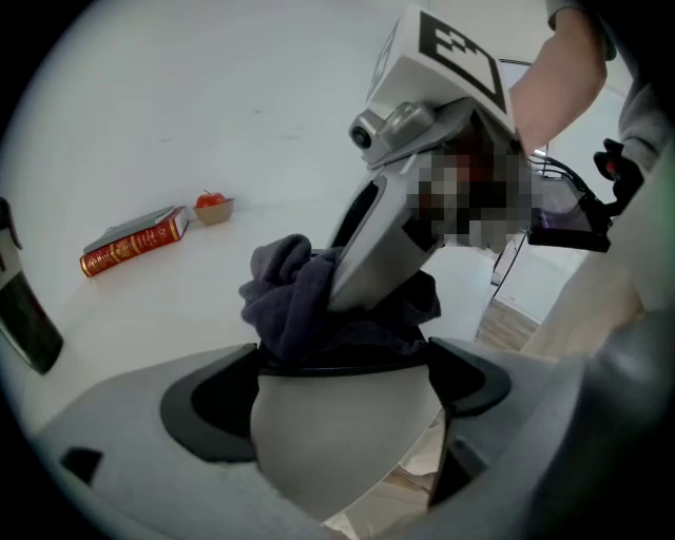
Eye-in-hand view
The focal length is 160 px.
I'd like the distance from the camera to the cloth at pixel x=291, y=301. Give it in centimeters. approximately 10.1 centimeters
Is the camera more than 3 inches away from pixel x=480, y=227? yes
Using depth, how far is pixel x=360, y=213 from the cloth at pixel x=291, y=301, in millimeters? approximately 90 millimeters
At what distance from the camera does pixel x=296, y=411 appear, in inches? approximately 2.8 inches
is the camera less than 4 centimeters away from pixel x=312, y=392 no
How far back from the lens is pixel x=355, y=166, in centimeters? approximately 64.9 centimeters
